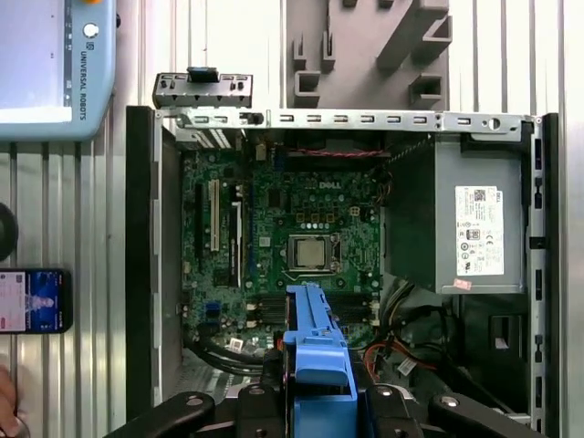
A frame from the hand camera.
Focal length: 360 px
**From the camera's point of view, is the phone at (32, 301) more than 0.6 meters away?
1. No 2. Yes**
1. No

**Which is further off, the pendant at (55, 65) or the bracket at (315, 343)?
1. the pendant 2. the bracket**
1. the pendant

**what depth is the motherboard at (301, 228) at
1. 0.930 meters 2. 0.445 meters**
2. 0.445 meters

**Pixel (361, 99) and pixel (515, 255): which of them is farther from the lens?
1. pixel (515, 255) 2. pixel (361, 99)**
2. pixel (361, 99)

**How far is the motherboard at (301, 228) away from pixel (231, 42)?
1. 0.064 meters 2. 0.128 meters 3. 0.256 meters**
3. 0.256 meters

